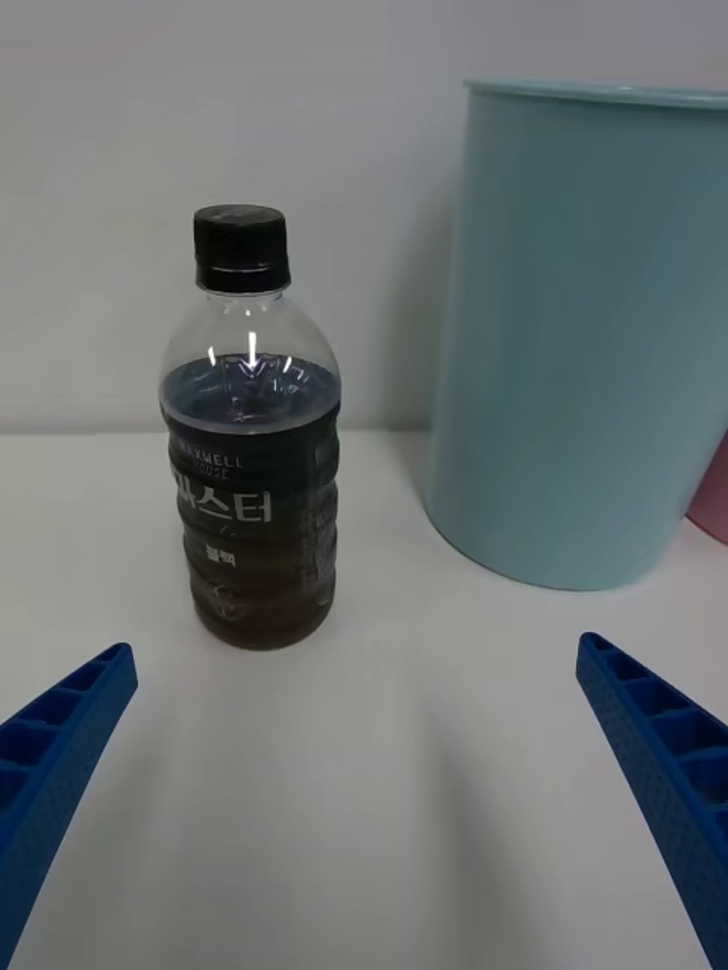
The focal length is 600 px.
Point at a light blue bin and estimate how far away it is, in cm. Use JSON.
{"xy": [586, 326], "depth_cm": 24.4}
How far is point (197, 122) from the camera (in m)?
0.334
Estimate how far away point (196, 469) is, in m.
0.218
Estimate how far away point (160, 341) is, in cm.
40.3
